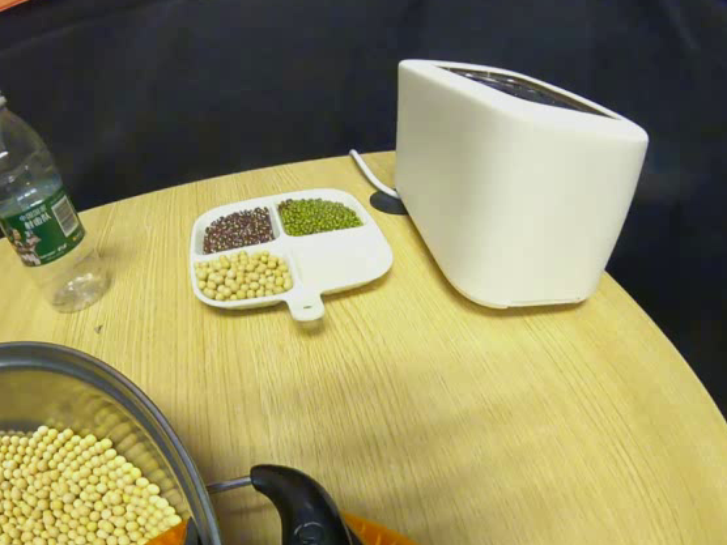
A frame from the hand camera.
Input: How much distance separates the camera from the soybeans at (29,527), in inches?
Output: 4.9
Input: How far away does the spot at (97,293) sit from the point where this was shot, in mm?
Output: 301
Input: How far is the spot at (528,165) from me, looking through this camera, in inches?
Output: 8.2
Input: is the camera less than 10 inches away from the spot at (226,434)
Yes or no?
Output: Yes
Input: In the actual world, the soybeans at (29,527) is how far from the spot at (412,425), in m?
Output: 0.222
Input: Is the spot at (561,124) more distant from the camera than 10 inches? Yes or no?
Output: No
